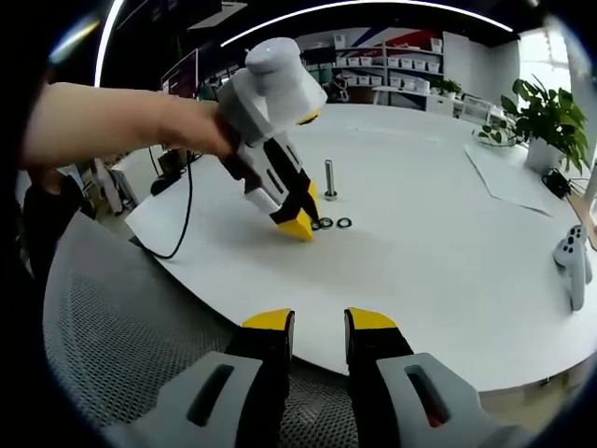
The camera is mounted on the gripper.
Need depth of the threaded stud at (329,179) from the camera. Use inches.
11
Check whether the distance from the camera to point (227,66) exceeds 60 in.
yes
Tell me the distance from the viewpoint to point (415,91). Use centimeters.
208
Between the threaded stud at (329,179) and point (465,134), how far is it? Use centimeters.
69
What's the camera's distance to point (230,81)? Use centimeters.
11
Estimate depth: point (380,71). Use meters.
3.39
